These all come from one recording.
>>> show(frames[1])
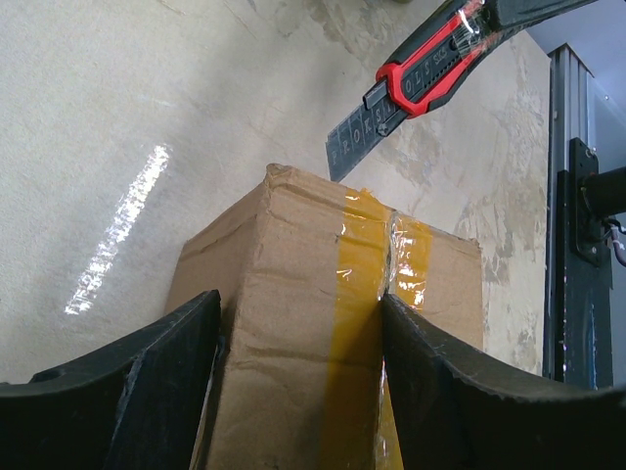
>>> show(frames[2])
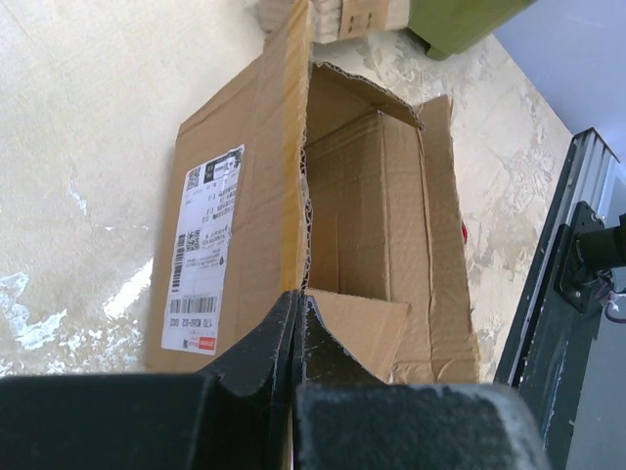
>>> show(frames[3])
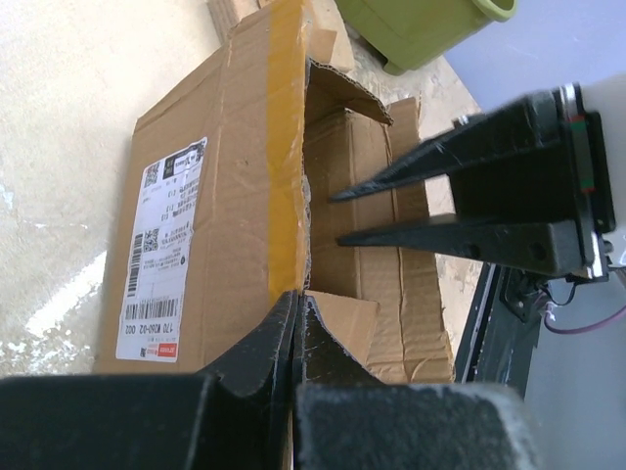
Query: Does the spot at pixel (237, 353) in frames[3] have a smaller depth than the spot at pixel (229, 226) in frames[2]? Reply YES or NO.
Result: YES
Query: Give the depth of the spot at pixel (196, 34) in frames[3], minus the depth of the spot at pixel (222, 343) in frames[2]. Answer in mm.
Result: 204
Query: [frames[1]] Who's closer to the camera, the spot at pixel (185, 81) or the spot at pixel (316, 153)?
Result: spot at pixel (185, 81)
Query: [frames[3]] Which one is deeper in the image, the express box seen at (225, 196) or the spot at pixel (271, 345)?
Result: express box seen at (225, 196)
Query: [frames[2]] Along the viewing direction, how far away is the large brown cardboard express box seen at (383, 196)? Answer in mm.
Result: 273
